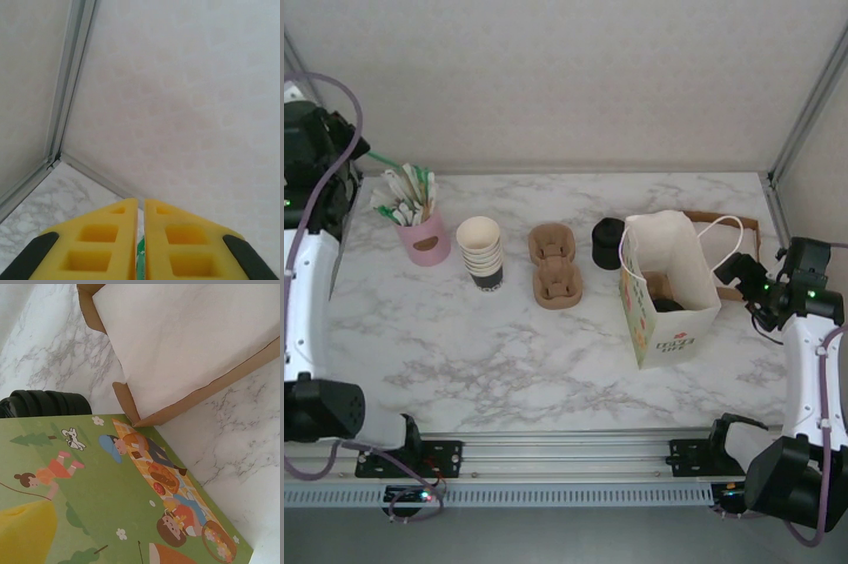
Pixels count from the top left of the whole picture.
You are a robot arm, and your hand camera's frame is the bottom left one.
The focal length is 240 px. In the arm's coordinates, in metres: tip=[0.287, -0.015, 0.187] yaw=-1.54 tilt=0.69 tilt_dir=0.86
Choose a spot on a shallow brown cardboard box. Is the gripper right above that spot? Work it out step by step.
Shallow brown cardboard box: pixel (259, 356)
Where the gripper would land: (260, 459)
Error right in the picture: about 0.009 m
Error up in the picture: about 0.094 m
Picture right, in the arm's axes = (cos(yaw), sin(yaw)) = (cos(-1.54), sin(-1.54)) = (0.031, -1.000)
Picture up, in the arm's axes = (-sin(yaw), cos(yaw)) = (1.000, 0.031)
Move = error right * picture right + error up * picture up = 0.009 * (0.031, -1.000) + 0.094 * (1.000, 0.031) = (0.094, -0.006) m
New position = tip + move = (0.287, -0.015) + (0.094, -0.006) = (0.381, -0.021) m
Distance to move = sqrt(0.094^2 + (-0.006)^2) = 0.094 m
Lined up (within 0.02 m)? 0.094 >= 0.02, so no
